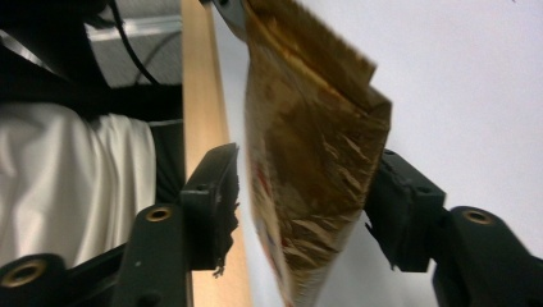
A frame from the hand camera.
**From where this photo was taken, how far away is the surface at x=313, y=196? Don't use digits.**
nine centimetres

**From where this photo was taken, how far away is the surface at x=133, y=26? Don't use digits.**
one hundred twenty-five centimetres

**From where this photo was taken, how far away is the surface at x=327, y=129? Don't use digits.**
seven centimetres

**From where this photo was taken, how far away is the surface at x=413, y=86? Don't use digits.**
thirty-four centimetres

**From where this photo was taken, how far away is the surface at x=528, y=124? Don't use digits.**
thirty-one centimetres

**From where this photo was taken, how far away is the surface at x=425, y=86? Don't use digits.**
thirty-three centimetres

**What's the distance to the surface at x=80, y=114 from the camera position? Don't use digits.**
thirty-five centimetres

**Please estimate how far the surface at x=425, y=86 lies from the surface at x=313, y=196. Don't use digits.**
thirty-one centimetres

